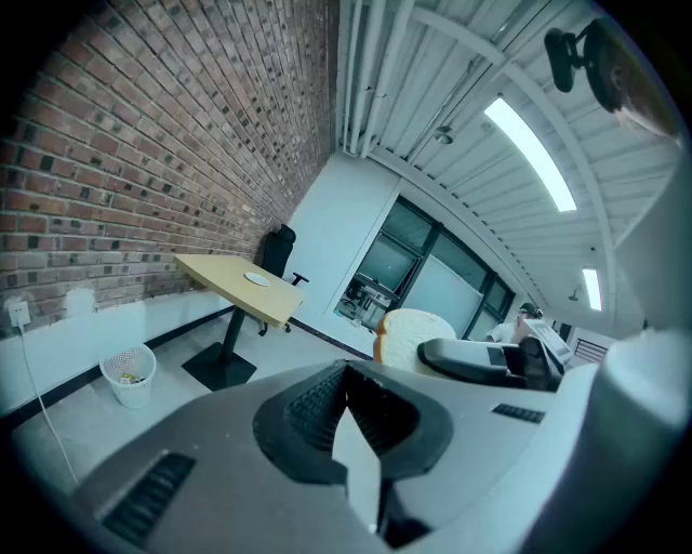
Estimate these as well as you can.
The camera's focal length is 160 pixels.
Can you see the bread? Reply YES or NO. YES
How do the spot at (461, 243) and the spot at (238, 355) compare, which is closer to the camera? Looks like the spot at (238, 355).
please estimate depth for the spot at (360, 212)
Round it. Depth: 220cm.
